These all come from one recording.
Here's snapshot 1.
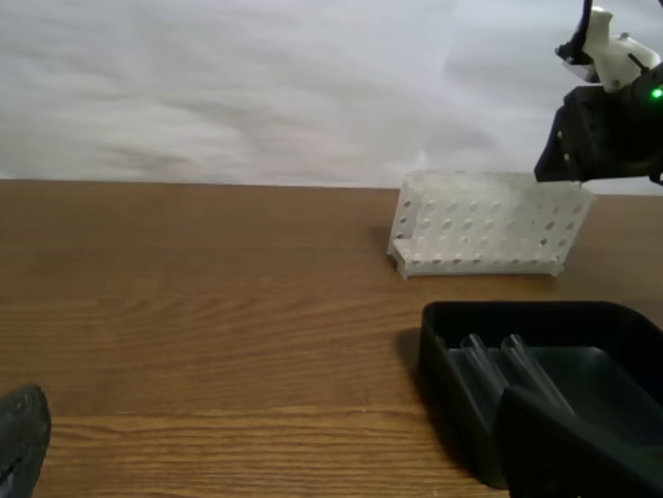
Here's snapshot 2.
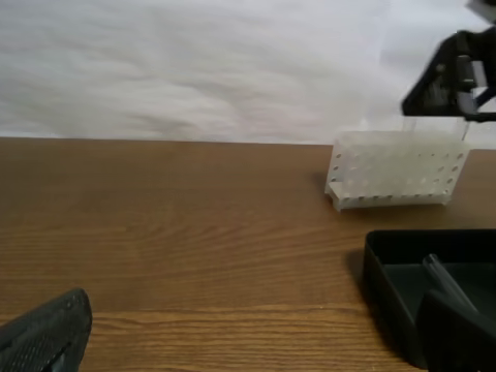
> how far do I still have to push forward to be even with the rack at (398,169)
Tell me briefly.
0.345 metres forward.
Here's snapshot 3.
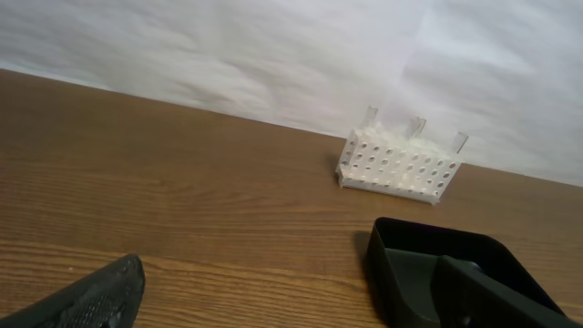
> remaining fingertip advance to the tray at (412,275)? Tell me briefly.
0.189 metres from the fingertips.
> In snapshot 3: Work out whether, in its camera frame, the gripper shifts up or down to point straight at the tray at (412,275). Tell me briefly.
Down in the wrist-cam view.
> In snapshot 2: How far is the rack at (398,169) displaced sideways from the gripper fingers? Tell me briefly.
Looks like 0.172 metres to the right.
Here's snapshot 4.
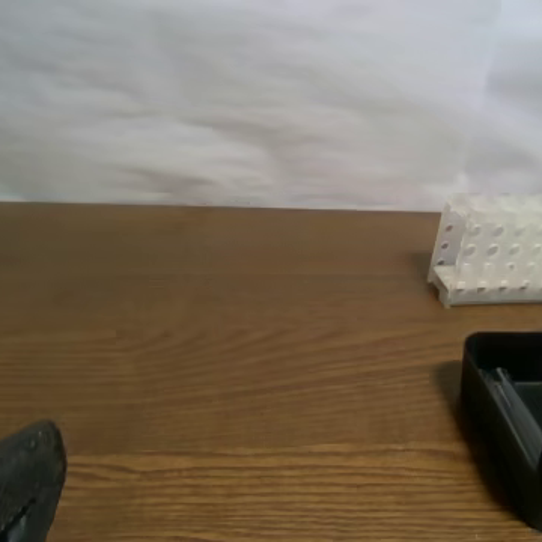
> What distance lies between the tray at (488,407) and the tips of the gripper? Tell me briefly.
My estimate: 0.249 metres.
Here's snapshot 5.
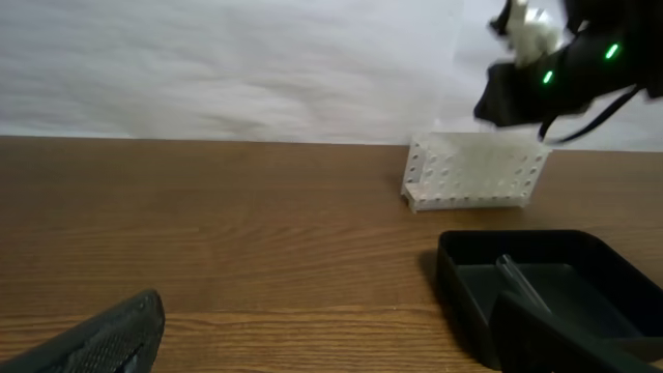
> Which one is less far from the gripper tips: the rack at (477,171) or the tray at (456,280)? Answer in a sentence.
It would be the tray.
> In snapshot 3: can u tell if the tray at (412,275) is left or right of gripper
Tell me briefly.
My answer: right.
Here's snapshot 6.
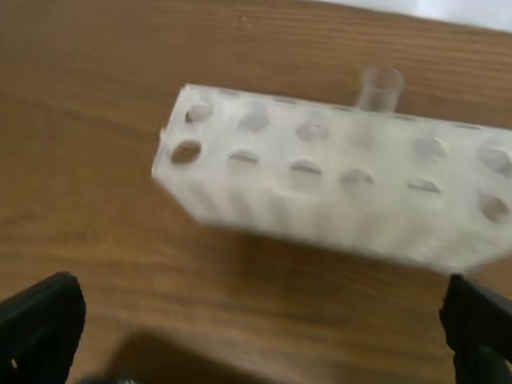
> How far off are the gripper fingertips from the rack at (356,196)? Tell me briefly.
approx 0.090 metres
